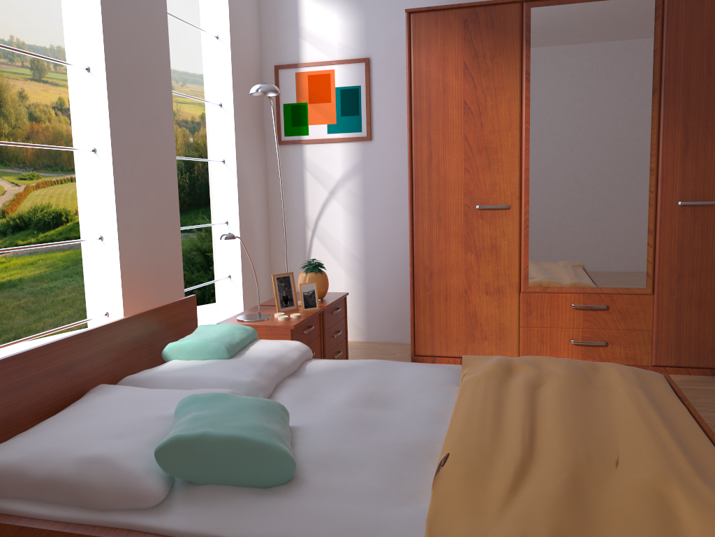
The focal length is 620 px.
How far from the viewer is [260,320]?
2.85 metres

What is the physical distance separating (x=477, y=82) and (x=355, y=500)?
8.40ft

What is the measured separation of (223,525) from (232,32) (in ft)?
10.2

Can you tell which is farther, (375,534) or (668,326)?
(668,326)

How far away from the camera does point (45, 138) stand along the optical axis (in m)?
4.66

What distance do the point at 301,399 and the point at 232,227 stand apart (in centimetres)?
196

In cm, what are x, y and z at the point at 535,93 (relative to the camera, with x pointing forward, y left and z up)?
(328, -94, 93)

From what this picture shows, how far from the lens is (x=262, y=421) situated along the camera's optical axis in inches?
63.8

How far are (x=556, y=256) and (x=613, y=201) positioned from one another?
0.41m

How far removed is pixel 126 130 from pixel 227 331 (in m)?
1.01

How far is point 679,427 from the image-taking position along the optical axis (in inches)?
70.0

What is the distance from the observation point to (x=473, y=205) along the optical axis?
136 inches

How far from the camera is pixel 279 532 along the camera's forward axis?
131 centimetres

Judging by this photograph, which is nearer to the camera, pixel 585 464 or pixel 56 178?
pixel 585 464

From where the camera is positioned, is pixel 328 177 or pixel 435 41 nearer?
pixel 435 41

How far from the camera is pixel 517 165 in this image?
3.36 meters

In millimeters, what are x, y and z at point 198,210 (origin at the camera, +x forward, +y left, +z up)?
(5822, 1494, 542)

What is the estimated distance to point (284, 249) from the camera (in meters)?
4.26

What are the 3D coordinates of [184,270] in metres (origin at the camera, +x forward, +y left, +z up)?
(5.75, 1.60, -0.02)

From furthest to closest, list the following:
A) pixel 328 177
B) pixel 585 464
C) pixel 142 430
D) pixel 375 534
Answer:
pixel 328 177, pixel 142 430, pixel 585 464, pixel 375 534

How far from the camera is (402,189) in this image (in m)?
4.00

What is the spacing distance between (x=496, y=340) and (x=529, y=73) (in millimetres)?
1467

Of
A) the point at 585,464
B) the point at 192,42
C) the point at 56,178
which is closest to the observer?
the point at 585,464
